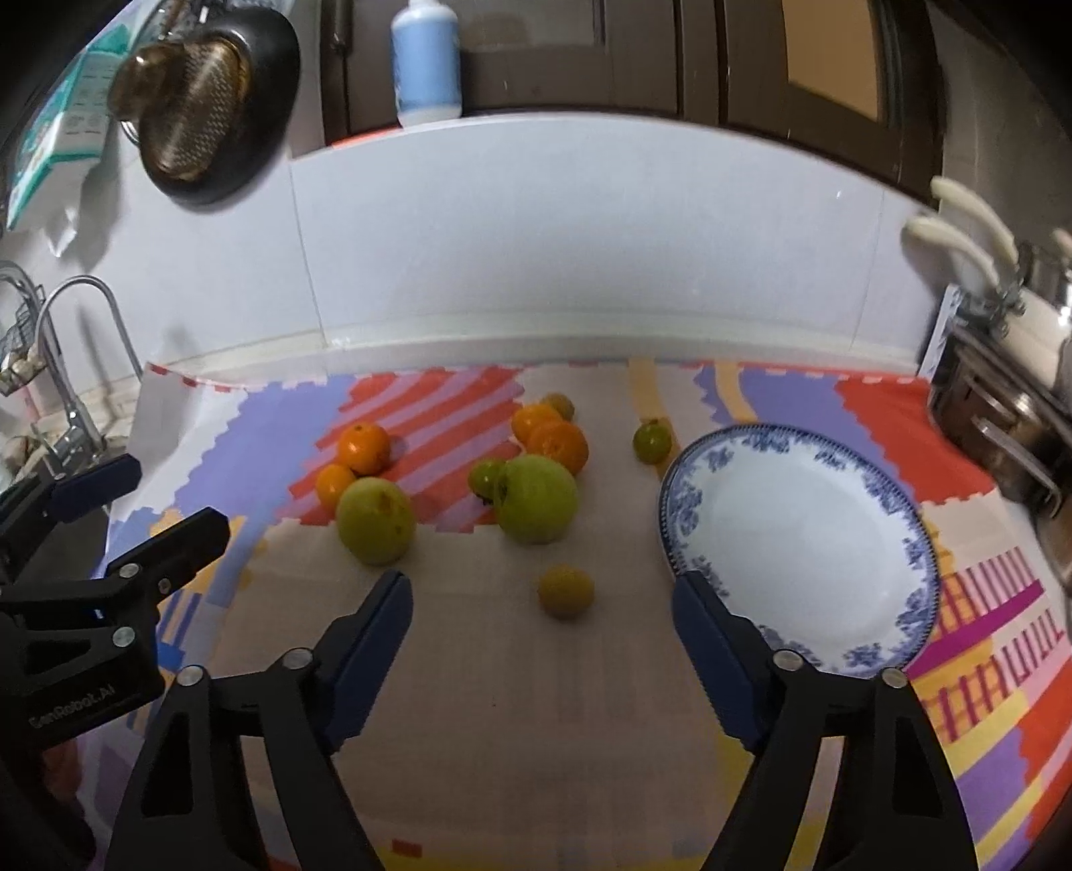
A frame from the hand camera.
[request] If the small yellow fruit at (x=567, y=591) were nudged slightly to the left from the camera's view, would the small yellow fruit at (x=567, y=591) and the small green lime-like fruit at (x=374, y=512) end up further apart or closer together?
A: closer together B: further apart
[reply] A
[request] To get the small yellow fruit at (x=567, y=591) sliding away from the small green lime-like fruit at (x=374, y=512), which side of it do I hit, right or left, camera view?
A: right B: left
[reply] B
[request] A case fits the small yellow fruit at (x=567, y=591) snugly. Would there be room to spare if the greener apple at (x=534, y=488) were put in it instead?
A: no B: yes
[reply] A
